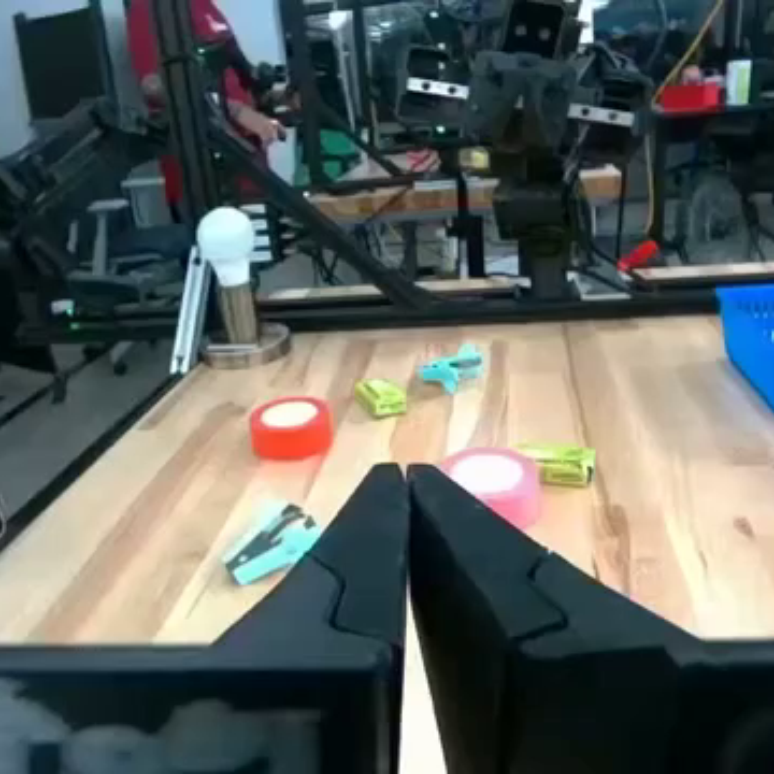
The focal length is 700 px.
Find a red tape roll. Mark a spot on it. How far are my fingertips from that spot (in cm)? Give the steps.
Where the fingertips would meet: at (419, 505), depth ~ 10.9 cm
Red tape roll: at (291, 422), depth ~ 52.3 cm
Forward = object depth - fingertip depth = 52.3 - 10.9 = 41.4 cm
Right of the fingertips ~ -5.5 cm
Down from the fingertips ~ 0.8 cm
Total distance = sqrt(forward**2 + right**2 + down**2) = sqrt(41.4**2 + (-5.5)**2 + 0.8**2) = 41.8 cm
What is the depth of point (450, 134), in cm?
55.6
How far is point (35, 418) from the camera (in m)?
2.956
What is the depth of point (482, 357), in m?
0.614
